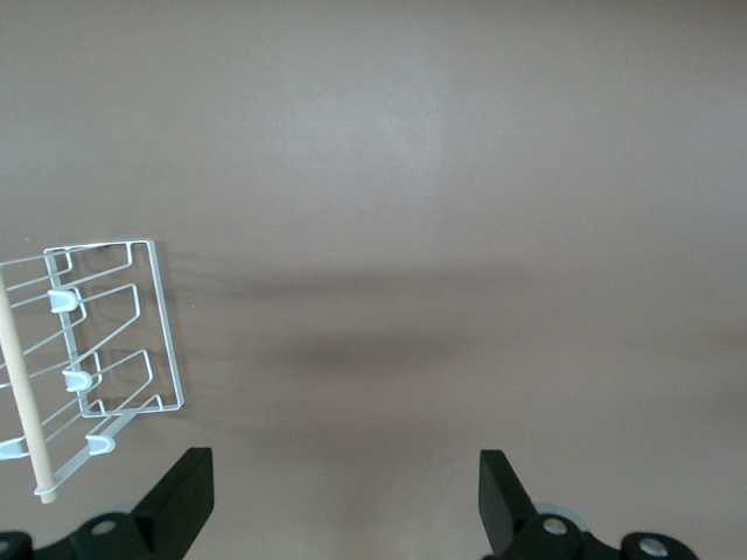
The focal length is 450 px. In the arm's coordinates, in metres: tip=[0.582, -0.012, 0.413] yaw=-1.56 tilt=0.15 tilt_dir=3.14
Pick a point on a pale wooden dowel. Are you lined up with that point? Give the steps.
Pale wooden dowel: pixel (8, 335)
Going straight down, the gripper lands at: (369, 256)
Gap right in the image ≈ -0.326 m
Gap up in the image ≈ -0.036 m
Image right, in the arm's axes = (cos(yaw), sin(yaw)) = (cos(-1.56), sin(-1.56)) = (0.011, -1.000)
Image up, in the arm's axes = (-sin(yaw), cos(yaw)) = (1.000, 0.011)
Move = gap right × image right + gap up × image up = -0.326 × (0.011, -1.000) + (-0.036) × (1.000, 0.011) = (-0.040, 0.326) m
New position = tip + move = (0.582, -0.012) + (-0.040, 0.326) = (0.542, 0.314) m
Distance to move = √((-0.040)² + 0.326²) = 0.328 m
Lined up (within 0.02 m)? 0.328 ≥ 0.02, so no
